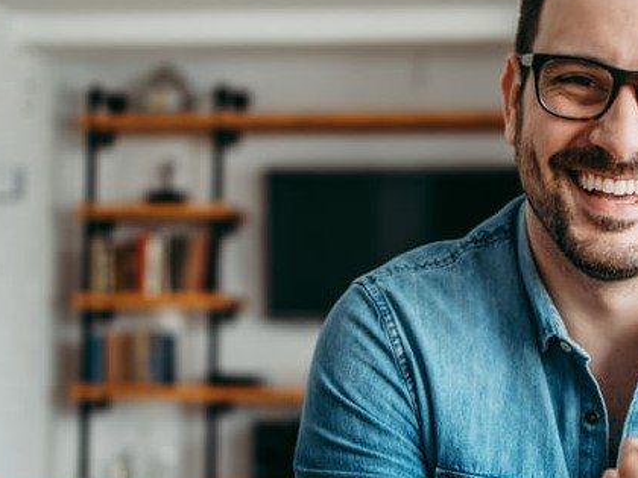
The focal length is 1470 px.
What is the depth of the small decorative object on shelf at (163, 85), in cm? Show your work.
Edge pixels: (130, 94), (195, 95)
Physical span ≈ 26.3 cm
Apparent span = √((195 − 130)² + (95 − 94)²) = 65 px
Depth = focal length × physical span / apparent span = 1470 × 26.3 / 65 = 594.8 cm
